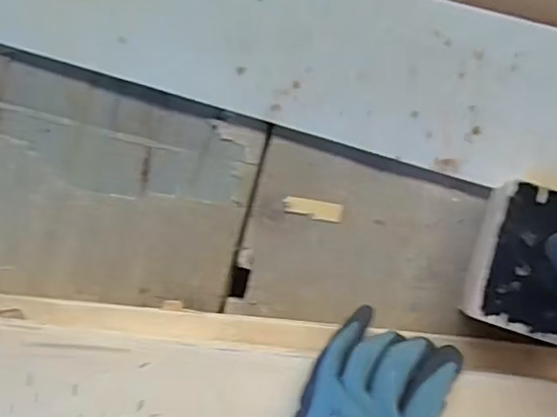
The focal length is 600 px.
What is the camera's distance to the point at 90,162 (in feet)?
1.626

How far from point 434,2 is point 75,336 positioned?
1.102 ft

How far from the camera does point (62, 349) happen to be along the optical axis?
419mm

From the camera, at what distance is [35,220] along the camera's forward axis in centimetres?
49.2

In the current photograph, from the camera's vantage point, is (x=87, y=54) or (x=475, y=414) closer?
(x=475, y=414)

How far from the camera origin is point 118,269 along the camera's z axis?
0.481 m

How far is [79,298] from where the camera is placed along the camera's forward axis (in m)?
0.483

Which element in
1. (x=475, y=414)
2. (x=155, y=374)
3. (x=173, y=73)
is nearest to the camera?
(x=475, y=414)

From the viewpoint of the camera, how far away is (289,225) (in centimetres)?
46.0

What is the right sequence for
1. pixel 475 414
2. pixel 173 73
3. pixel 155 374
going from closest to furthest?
pixel 475 414 → pixel 155 374 → pixel 173 73

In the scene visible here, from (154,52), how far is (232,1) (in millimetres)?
77

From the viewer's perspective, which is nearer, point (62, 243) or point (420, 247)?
point (420, 247)

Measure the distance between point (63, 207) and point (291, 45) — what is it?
222 millimetres

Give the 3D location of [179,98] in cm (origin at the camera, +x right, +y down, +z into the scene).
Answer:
(-7.8, -8.7, 48.2)

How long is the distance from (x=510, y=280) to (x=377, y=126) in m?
0.147

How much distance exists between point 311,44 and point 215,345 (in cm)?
22.4

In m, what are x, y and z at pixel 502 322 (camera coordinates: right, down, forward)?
(0.135, 0.069, 0.356)

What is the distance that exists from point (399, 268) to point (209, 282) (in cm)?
14.5

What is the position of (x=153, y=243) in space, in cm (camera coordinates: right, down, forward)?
(-9.7, 2.8, 47.9)

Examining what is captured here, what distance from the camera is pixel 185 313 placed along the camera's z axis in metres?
0.453

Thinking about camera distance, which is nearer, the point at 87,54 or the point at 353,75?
the point at 353,75

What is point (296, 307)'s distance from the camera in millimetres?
455

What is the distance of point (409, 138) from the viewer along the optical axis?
43.3cm
